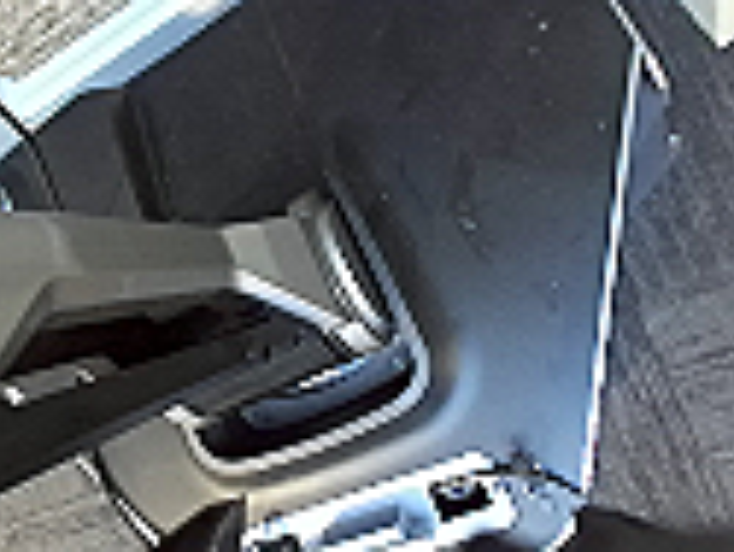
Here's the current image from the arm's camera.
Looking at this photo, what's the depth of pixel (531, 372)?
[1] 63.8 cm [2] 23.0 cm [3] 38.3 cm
[3]
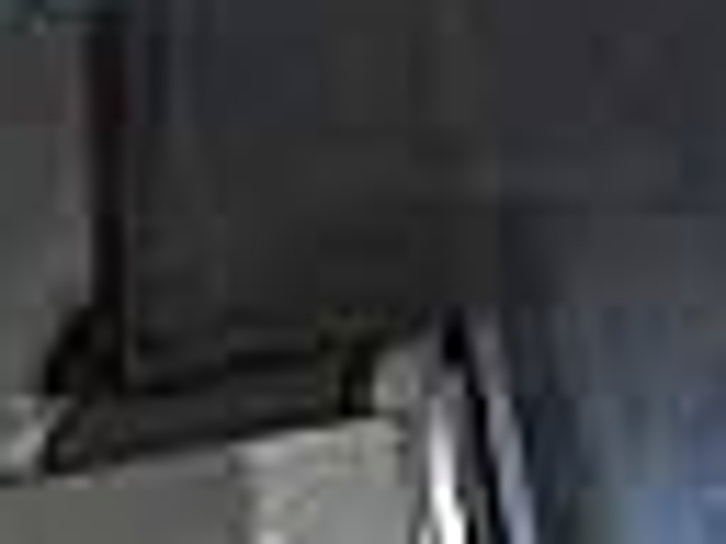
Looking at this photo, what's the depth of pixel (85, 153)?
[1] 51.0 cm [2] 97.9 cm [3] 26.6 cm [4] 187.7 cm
[1]
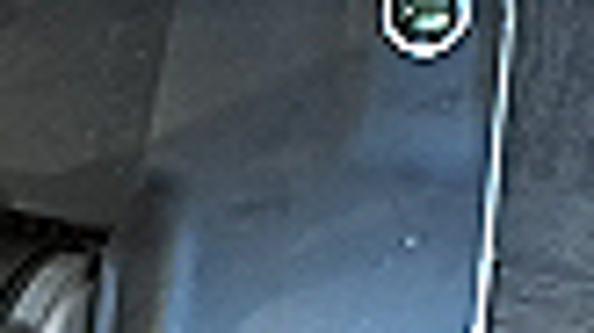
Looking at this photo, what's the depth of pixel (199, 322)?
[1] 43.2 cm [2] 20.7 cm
[1]
